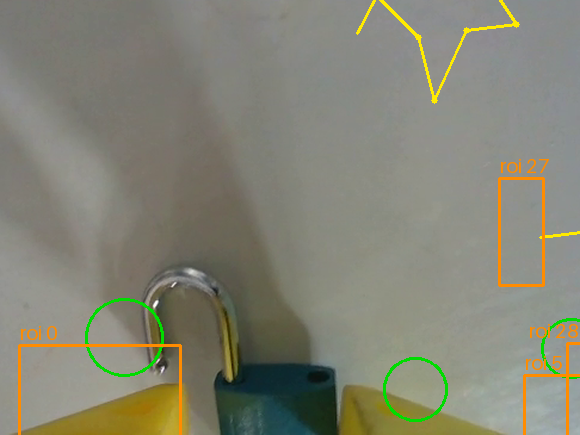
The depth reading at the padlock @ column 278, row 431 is 8.9 cm.
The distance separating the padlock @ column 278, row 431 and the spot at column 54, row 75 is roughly 8.2 cm.
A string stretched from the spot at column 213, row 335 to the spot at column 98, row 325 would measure 2.7 cm.
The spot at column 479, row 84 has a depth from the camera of 8.6 cm.
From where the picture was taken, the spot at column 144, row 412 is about 7.5 cm away.
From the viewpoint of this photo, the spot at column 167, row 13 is 8.6 cm away.
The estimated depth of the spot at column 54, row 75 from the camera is 9.0 cm.
